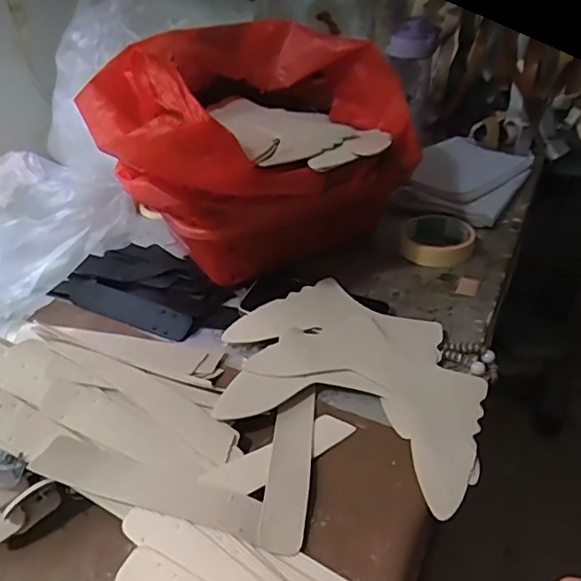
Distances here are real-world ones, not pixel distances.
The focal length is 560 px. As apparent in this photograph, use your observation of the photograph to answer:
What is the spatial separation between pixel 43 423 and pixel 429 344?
0.36m

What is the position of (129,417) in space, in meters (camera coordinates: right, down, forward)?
(-0.129, 0.102, 0.447)

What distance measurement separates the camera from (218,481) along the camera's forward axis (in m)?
0.43

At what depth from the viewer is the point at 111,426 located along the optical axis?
0.44 m

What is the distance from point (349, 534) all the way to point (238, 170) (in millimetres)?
314

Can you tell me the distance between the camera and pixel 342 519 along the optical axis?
0.41 m

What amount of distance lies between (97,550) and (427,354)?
0.34 metres

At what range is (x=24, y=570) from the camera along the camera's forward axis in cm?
39.8

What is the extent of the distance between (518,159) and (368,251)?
376 millimetres

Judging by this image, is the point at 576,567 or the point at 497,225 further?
the point at 576,567

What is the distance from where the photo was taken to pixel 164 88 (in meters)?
0.49

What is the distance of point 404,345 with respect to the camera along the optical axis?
1.818 feet

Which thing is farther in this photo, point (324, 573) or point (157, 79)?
point (157, 79)

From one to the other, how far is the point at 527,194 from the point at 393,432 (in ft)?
1.75

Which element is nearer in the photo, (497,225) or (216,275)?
(216,275)

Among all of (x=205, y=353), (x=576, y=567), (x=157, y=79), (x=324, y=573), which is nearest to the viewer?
(x=324, y=573)

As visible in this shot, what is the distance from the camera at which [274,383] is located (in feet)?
1.68

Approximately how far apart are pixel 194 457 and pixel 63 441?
101 mm

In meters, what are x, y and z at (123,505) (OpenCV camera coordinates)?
(-0.124, 0.160, 0.413)

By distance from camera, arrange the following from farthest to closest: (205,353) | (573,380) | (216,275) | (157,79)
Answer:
(573,380)
(216,275)
(205,353)
(157,79)

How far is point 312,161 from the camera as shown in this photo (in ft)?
1.79

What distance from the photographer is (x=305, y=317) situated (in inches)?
22.90

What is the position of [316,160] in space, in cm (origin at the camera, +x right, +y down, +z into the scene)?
(2.6, -13.0, 55.7)
